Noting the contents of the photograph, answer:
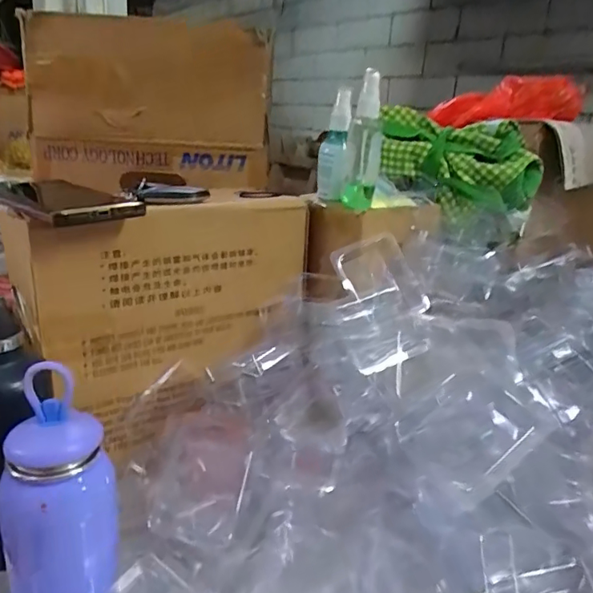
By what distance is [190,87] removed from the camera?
0.777 meters

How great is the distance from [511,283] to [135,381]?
1.315 ft

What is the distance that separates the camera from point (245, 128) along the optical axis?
1014 mm

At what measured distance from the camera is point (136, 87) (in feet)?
2.306

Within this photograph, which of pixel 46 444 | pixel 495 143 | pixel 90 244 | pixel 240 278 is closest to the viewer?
pixel 46 444

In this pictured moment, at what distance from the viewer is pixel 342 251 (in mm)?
541

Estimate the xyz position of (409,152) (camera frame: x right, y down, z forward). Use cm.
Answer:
(13.6, -17.4, 64.5)

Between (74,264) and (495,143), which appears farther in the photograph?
(495,143)

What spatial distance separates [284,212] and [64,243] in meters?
0.223

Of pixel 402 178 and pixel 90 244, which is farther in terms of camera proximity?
pixel 402 178

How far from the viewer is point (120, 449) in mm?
535

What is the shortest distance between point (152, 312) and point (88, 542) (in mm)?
208

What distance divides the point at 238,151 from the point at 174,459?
17.25 inches

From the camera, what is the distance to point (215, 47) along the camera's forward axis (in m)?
0.743

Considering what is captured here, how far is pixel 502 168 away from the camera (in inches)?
23.96

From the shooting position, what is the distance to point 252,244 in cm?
55.4

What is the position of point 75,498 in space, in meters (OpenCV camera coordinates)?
(-0.146, 0.134, 0.353)

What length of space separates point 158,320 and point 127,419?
0.105 metres

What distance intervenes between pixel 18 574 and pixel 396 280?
38.4cm

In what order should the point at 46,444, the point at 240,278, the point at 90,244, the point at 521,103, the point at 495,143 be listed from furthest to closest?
the point at 521,103, the point at 495,143, the point at 240,278, the point at 90,244, the point at 46,444

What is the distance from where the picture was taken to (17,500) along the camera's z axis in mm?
340

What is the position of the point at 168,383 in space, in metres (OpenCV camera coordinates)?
(-0.131, 0.089, 0.547)

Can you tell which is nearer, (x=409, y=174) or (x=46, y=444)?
(x=46, y=444)
